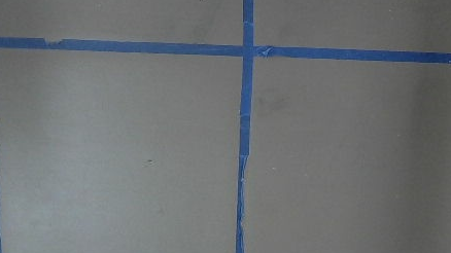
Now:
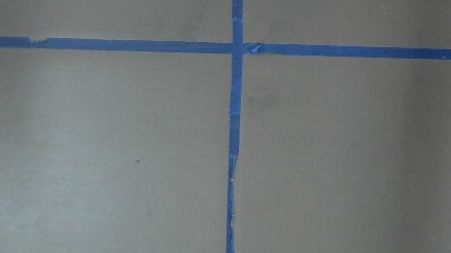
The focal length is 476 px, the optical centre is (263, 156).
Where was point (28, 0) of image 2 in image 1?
[45, 3]
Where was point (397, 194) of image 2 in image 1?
[404, 196]
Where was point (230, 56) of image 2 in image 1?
[241, 58]
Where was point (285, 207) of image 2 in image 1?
[294, 207]
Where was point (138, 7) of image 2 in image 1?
[152, 10]
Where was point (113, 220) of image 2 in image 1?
[125, 219]
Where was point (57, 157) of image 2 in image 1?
[71, 156]
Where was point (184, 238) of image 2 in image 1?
[194, 236]
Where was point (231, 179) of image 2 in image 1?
[240, 179]
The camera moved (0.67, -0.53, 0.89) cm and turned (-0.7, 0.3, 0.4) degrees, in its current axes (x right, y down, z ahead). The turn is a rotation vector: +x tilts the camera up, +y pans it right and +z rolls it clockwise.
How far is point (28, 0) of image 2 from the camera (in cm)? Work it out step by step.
In image 1: (45, 3)
Lens distortion: small
With the camera's turn undone = (45, 3) rotated by (0.7, -0.3, -0.4) degrees = (40, -2)
Shift in x = 40 - 28 = 12 px
Pixels from centre = 40 - 263 = -223 px
Depth = (focal length · move right - pixels from centre · move ahead) / shift = (476 · 0.67 - (-223) · 0.89) / 12 = (318.92 - (-198.47)) / 12 = 517.39 / 12 = 43.1 cm
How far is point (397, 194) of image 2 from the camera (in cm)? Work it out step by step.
In image 1: (404, 196)
Lens distortion: small
With the camera's turn undone = (404, 196) rotated by (0.7, -0.3, -0.4) degrees = (401, 189)
Shift in y = 189 - 194 = -5 px, too small to triangulate
Depth by eye ≈ 48.4 cm
